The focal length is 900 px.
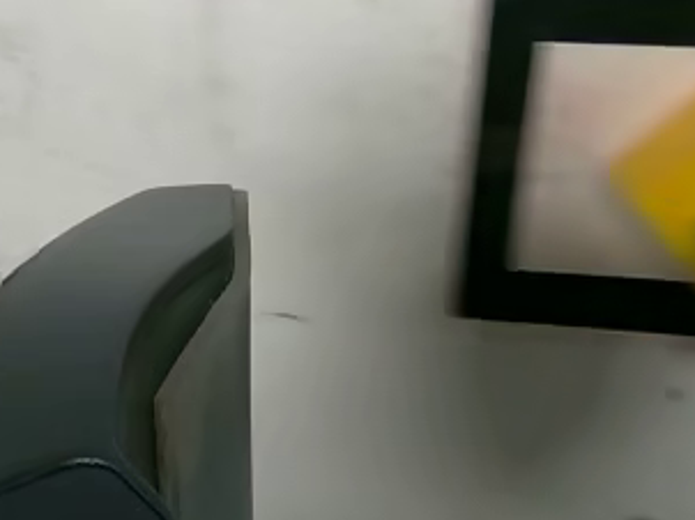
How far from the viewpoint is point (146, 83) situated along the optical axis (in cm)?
28.0

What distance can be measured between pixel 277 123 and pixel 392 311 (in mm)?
73

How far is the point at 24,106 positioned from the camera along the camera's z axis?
285 millimetres

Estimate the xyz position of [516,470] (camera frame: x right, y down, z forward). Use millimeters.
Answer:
(58, 73, 319)

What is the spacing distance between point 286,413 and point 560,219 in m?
0.112

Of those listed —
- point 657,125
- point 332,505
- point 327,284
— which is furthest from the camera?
point 332,505

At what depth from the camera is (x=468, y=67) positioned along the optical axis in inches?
10.73

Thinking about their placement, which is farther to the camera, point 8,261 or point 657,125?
point 8,261

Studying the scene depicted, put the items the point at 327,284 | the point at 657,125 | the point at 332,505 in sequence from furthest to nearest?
the point at 332,505 → the point at 327,284 → the point at 657,125

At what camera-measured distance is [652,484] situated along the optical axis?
0.317 meters

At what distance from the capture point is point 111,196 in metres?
0.294

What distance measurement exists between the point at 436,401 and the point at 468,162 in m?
0.084

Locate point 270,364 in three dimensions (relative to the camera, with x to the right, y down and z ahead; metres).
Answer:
(-0.027, 0.036, 0.311)

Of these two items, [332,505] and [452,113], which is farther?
[332,505]

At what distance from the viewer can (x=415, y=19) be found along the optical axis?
269 millimetres

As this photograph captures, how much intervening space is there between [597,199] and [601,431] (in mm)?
81

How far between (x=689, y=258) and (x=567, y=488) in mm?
99

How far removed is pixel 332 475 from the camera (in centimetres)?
32.6

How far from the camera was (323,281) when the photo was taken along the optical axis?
30.0cm

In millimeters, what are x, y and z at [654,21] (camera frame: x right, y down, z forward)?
(83, -65, 265)

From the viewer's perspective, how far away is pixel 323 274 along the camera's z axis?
29.9cm

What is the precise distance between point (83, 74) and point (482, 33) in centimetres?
12.2
